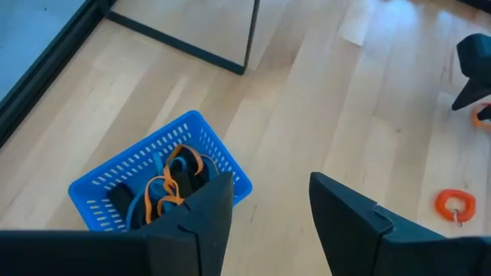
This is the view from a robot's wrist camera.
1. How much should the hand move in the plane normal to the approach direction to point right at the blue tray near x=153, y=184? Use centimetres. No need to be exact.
left by 12 cm, down by 9 cm
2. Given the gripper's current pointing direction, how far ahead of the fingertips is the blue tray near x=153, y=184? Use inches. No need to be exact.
roughly 6 in
